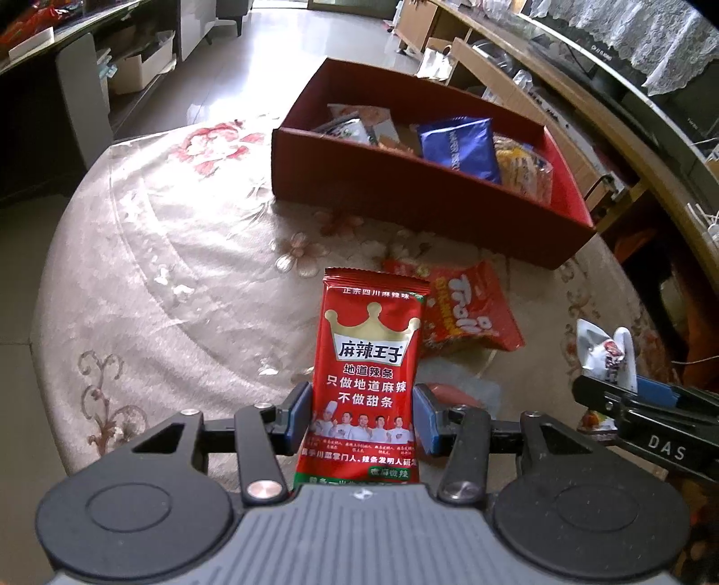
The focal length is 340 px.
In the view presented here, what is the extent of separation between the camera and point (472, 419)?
0.311 ft

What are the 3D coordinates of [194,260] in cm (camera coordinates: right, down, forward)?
(-12.0, -3.7, 21.8)

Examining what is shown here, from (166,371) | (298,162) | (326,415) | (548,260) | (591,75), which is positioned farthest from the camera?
(591,75)

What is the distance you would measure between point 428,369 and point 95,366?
0.743 feet

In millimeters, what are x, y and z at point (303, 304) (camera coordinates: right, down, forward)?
(-39, -5, 222)

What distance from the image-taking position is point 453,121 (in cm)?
27.3

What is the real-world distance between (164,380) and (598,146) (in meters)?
0.665

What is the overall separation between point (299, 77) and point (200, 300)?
1112 mm

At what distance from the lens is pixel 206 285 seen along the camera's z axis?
212 millimetres

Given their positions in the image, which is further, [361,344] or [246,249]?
[246,249]

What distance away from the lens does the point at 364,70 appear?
0.976ft

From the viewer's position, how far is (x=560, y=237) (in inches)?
9.88

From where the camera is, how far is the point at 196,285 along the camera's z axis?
0.210m

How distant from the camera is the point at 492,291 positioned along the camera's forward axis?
0.792 feet

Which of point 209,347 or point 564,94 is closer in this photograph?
point 209,347

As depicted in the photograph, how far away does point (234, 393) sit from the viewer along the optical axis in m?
0.186

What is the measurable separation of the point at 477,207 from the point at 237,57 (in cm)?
132.9

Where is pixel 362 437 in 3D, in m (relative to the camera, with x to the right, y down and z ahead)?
(0.000, 0.053, 0.136)

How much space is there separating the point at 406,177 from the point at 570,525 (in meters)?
0.229

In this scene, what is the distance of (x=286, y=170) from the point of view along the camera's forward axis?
0.761 feet

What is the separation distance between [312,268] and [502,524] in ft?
0.691

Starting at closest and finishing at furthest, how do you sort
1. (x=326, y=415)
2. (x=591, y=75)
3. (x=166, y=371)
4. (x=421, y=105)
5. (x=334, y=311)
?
1. (x=326, y=415)
2. (x=334, y=311)
3. (x=166, y=371)
4. (x=421, y=105)
5. (x=591, y=75)
